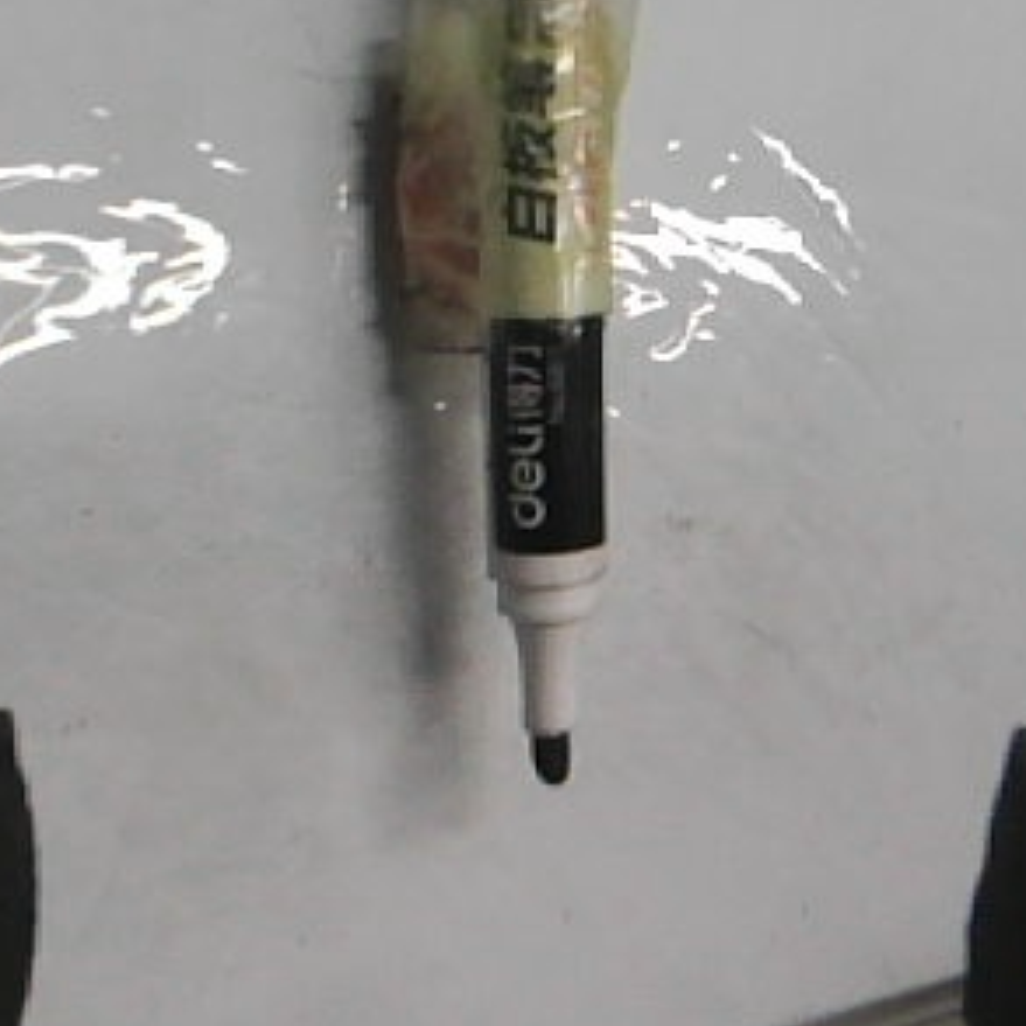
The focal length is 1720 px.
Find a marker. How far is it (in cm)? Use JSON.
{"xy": [544, 211], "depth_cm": 19.9}
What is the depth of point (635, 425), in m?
0.234
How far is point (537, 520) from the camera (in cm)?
20.2
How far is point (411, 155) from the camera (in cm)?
20.9
